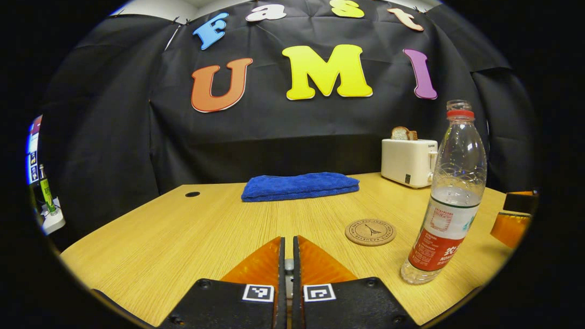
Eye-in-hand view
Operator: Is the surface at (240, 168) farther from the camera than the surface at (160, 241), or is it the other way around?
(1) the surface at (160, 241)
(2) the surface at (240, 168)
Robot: 2
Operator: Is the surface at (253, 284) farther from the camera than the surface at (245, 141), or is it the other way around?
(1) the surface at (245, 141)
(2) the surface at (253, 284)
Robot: 1
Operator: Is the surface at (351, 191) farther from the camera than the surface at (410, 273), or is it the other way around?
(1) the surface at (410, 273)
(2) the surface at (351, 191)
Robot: 2
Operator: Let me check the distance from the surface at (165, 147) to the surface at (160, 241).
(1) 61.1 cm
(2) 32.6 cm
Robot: 1
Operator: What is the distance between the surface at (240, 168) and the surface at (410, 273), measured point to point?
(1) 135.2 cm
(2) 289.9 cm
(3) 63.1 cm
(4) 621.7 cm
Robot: 3
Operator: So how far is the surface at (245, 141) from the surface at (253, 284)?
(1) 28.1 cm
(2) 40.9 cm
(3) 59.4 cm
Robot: 3
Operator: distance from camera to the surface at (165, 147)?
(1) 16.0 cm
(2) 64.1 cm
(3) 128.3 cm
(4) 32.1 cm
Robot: 2
